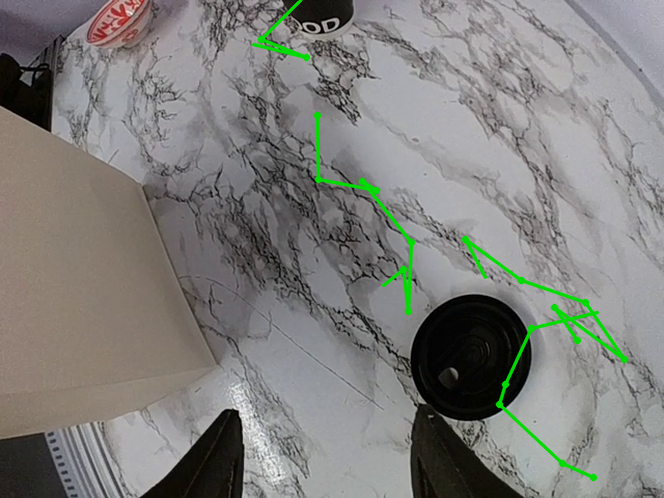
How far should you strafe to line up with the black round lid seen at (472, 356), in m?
0.110 to the right
